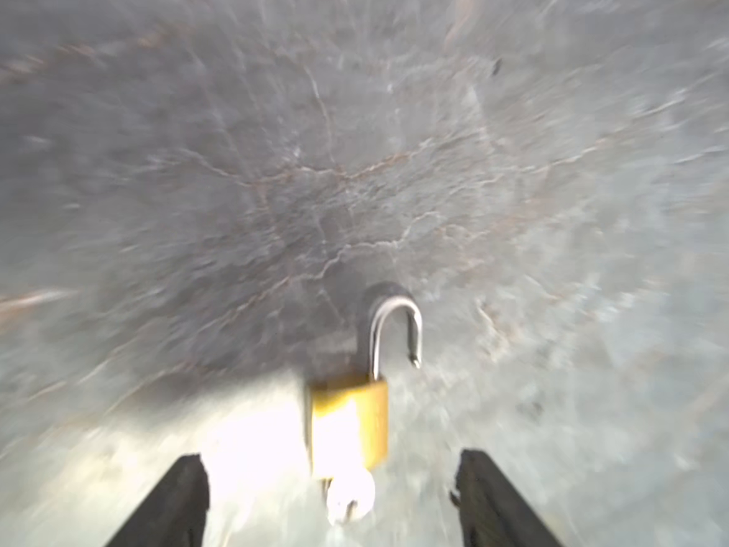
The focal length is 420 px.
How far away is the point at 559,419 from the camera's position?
0.172 metres

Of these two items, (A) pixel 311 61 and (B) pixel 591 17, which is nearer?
(A) pixel 311 61

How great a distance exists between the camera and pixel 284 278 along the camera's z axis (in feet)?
0.411

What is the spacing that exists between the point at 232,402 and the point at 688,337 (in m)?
0.184

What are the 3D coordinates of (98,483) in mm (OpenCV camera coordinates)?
(-76, 56, 117)

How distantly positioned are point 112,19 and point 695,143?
206 millimetres

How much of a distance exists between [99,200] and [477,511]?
0.369 feet

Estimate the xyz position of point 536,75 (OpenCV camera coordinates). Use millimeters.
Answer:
(57, -63, 143)

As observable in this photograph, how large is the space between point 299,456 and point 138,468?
0.048 m

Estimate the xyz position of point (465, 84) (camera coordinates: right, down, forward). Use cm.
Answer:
(3.2, -5.7, 13.5)

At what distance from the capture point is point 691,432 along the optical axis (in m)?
0.199

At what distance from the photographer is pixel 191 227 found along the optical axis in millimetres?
113

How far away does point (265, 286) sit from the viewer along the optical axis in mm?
124

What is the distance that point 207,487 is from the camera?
100mm

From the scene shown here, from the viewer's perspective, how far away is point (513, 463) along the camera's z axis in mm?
168

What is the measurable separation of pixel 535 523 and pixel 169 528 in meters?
0.064

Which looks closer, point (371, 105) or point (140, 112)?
point (140, 112)

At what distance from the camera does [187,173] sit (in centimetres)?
11.1

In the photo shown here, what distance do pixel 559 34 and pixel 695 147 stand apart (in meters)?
0.075

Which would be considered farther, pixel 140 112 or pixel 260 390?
pixel 260 390

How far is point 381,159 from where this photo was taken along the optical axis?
0.425 feet
